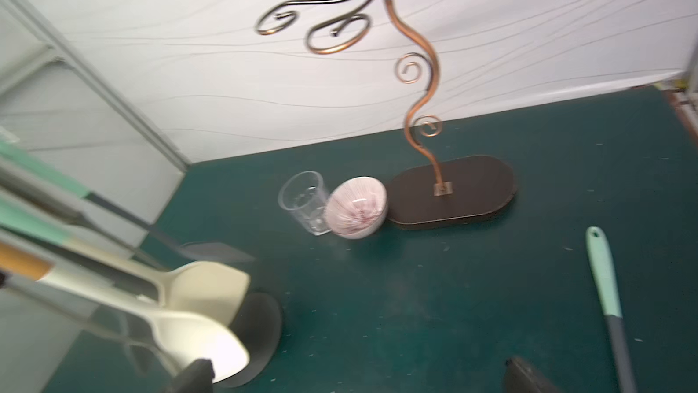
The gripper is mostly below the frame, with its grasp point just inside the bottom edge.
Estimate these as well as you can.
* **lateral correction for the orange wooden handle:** left
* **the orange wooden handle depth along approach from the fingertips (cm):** 14
